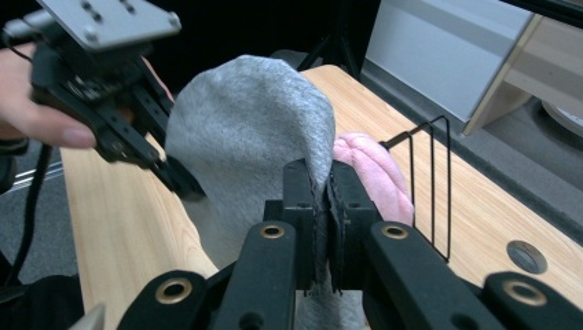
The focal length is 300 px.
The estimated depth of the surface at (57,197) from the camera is 1.156 m.
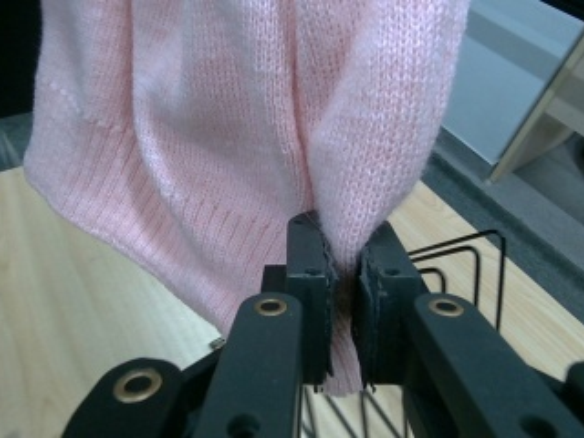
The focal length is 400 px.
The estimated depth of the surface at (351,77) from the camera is 0.081 m.
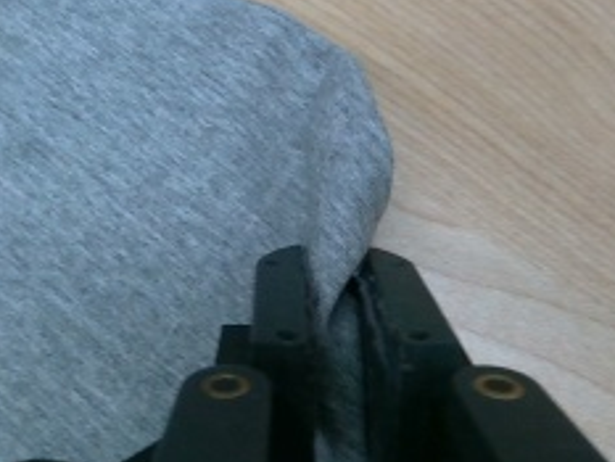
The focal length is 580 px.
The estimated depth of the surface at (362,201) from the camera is 0.093 m.
